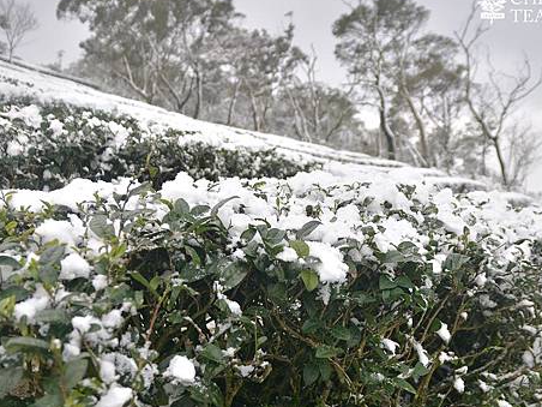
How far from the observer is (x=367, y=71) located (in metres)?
20.9

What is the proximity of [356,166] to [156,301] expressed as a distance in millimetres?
6019

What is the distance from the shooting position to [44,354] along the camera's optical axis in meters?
0.77

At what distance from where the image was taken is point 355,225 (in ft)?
4.83

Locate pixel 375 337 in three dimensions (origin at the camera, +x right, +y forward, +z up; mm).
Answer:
(323, 1314, -415)

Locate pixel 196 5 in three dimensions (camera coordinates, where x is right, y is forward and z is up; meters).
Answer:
(-3.61, 20.57, 9.52)

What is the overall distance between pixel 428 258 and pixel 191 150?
8.59 ft

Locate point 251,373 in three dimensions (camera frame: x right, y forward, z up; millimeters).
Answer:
(-56, 1191, -480)

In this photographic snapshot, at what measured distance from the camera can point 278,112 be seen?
103ft

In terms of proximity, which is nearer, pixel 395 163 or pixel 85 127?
pixel 85 127

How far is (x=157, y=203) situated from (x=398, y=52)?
69.5 feet

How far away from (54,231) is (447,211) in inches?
67.8

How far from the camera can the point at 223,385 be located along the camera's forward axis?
128 centimetres

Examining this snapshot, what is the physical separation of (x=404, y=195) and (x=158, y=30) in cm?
2118

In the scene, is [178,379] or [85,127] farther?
[85,127]

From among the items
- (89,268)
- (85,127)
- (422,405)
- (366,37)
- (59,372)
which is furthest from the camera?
(366,37)

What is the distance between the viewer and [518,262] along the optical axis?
6.32ft

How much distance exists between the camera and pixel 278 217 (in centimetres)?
142

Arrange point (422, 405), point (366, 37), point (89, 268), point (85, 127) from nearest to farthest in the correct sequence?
1. point (89, 268)
2. point (422, 405)
3. point (85, 127)
4. point (366, 37)

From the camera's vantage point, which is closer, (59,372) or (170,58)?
(59,372)

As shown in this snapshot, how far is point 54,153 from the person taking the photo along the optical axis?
110 inches

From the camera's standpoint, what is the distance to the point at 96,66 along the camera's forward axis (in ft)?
82.5

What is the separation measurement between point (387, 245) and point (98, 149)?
2473 mm
